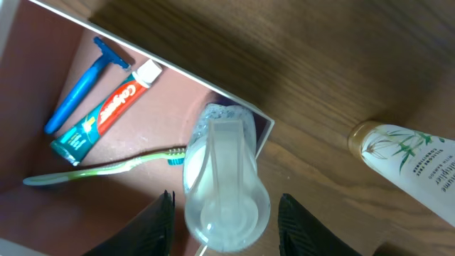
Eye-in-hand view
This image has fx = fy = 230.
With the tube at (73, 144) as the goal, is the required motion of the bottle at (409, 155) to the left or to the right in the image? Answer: Left.
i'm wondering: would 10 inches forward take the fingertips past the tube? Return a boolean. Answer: True
